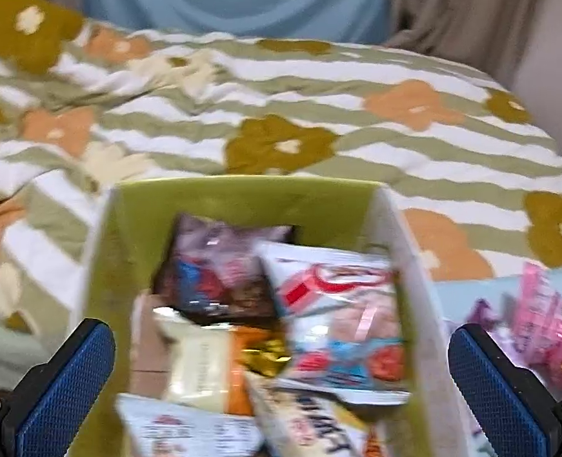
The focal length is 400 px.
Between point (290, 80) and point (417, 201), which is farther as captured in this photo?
point (290, 80)

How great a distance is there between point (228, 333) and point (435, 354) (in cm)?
16.5

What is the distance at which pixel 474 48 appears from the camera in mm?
1322

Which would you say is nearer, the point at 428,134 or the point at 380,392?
the point at 380,392

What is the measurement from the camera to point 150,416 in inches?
9.66

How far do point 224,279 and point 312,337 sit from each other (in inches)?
3.52

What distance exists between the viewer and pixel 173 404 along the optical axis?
0.265 m

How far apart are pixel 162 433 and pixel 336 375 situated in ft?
0.421

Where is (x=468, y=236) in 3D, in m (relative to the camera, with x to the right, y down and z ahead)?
(0.389, 0.019, 0.757)

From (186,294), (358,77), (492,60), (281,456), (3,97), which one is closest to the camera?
(281,456)

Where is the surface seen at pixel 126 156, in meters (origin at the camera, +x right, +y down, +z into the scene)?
(-0.328, -0.151, 0.787)

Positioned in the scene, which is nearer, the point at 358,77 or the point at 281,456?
the point at 281,456

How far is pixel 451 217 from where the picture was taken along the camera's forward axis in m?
0.789

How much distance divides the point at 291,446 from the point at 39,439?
0.630 ft

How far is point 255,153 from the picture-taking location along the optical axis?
2.736ft

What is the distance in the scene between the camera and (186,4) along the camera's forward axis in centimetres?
127.5

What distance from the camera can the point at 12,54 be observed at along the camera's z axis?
79.6 cm

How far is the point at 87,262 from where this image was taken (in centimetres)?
26.9

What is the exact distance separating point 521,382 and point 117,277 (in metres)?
0.320

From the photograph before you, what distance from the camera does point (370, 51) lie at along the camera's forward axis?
118.8 cm

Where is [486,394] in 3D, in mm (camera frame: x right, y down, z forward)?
(52, 42, 84)

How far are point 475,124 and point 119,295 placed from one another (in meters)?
1.020

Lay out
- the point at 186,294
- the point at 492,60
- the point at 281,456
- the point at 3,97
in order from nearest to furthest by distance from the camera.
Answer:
1. the point at 281,456
2. the point at 186,294
3. the point at 3,97
4. the point at 492,60
